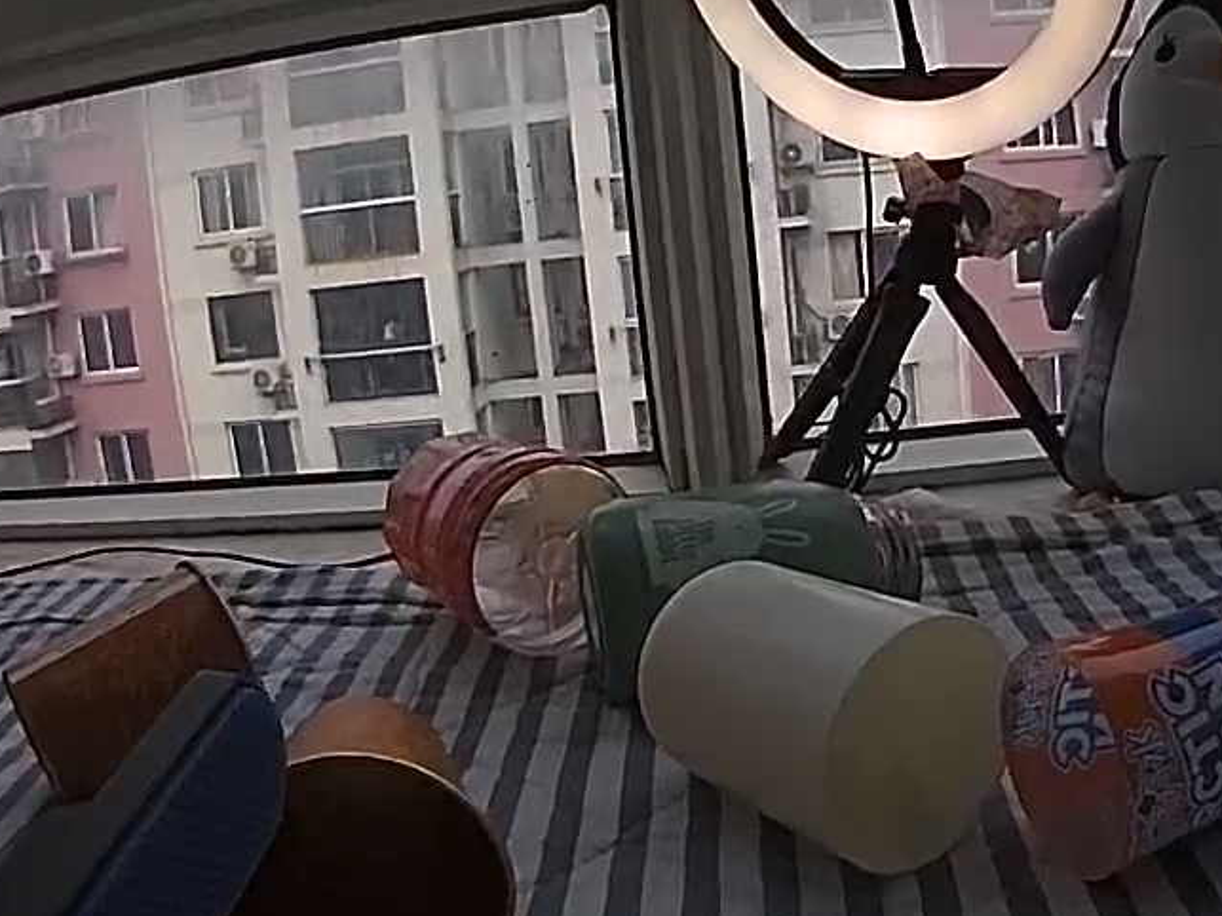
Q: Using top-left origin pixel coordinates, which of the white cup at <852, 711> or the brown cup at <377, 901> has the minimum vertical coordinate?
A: the white cup
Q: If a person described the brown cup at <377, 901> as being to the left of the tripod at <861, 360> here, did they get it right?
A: yes
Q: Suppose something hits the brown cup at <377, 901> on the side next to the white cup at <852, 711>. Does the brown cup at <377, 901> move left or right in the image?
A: left
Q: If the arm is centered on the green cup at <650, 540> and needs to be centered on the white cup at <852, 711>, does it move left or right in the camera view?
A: right
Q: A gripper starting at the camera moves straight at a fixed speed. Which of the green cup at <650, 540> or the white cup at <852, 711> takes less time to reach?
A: the white cup
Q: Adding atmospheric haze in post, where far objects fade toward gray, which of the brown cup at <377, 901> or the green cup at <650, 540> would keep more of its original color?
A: the brown cup
